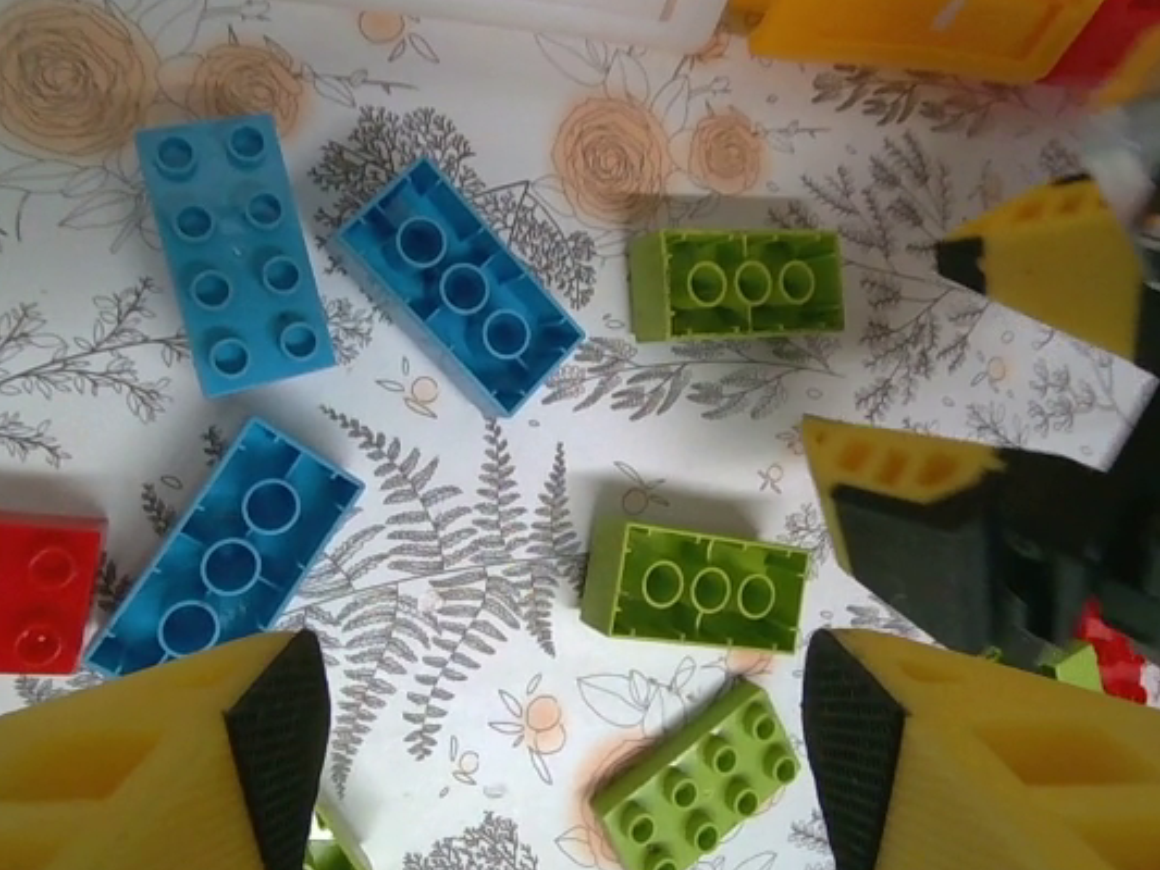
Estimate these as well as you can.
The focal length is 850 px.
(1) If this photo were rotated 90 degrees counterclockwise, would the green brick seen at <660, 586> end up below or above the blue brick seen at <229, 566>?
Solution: Above.
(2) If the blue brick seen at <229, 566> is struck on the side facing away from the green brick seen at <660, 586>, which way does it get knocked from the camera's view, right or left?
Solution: Right.
